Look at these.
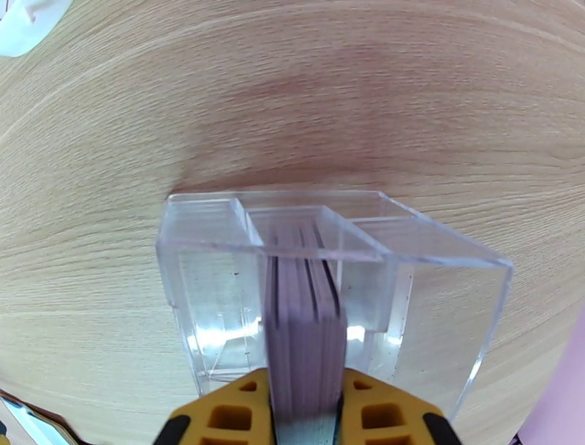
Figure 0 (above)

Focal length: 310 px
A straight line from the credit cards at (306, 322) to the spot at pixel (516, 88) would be 16.2 centimeters long.
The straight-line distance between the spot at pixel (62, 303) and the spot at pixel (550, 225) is 31.8 centimeters.
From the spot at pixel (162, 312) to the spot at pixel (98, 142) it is 9.2 centimeters.
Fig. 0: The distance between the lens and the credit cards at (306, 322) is 5.9 centimeters.
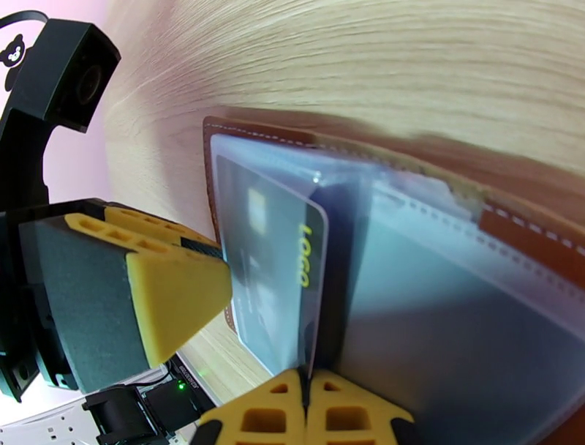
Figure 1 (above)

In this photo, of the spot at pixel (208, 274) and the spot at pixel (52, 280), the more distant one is the spot at pixel (208, 274).
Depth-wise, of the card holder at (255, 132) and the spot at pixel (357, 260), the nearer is the spot at pixel (357, 260).
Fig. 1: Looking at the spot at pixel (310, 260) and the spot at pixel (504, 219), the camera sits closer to the spot at pixel (504, 219).
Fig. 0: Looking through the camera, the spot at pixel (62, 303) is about 13.9 centimeters away.
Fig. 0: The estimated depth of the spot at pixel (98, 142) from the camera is 11.3 centimeters.
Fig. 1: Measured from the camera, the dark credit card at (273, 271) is 8.9 centimeters away.
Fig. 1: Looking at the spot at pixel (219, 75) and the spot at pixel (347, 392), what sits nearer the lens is the spot at pixel (347, 392).
